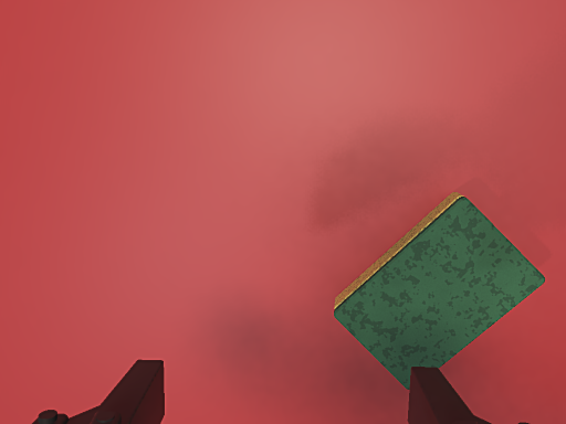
Input: In order to align with the sponge, should the arm translate left or right?
Output: Right.
Input: In the photo, does point (91, 215) appear to the left of the hand?
Output: Yes.
Input: What's the straight-line gap from fingertip to point (317, 82)?
Output: 16.6 centimetres.
Input: How far forward, along the gripper's axis, is the sponge from the tips of the jaws?
Output: 8.9 centimetres.
Input: Determine the left-right offset of point (326, 252) from the fingertips.
Output: Right 2.2 centimetres.
